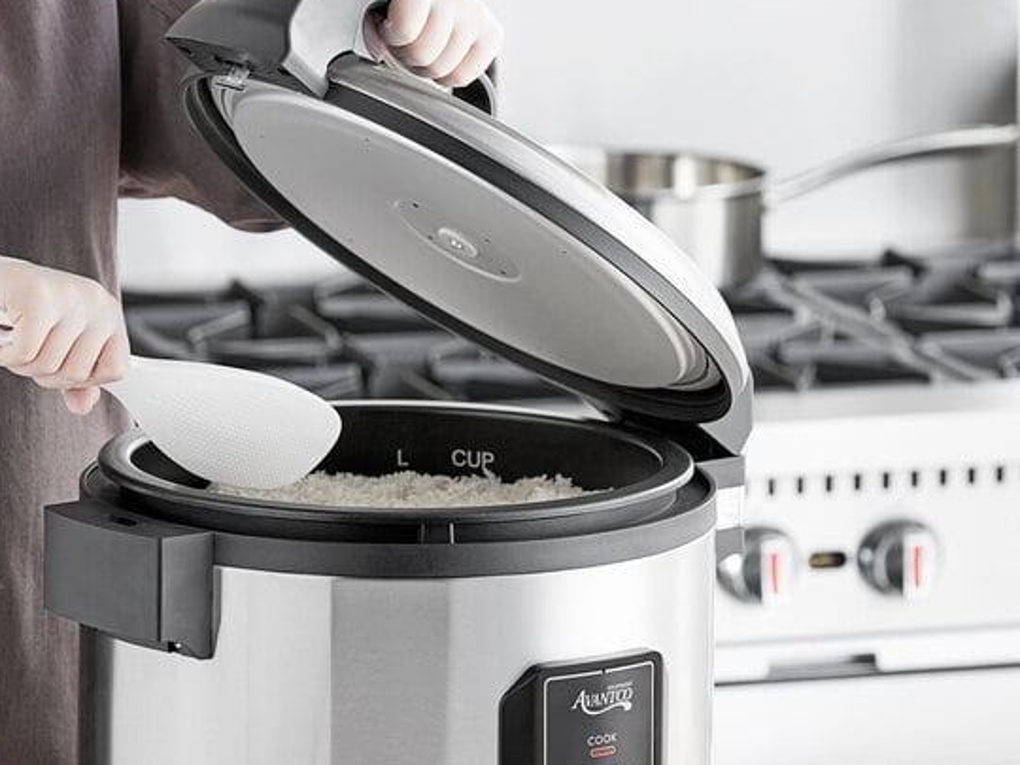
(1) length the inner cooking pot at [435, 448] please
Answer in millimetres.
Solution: About 378 millimetres, I think.
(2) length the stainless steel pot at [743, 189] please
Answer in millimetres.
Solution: About 428 millimetres, I think.
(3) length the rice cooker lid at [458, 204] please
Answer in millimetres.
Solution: About 402 millimetres, I think.
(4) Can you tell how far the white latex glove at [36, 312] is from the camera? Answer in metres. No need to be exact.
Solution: 2.12 metres or so.
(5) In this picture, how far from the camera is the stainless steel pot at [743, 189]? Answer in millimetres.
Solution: 3566 millimetres, roughly.
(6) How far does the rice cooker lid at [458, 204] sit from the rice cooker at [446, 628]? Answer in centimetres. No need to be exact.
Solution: That's roughly 27 centimetres.
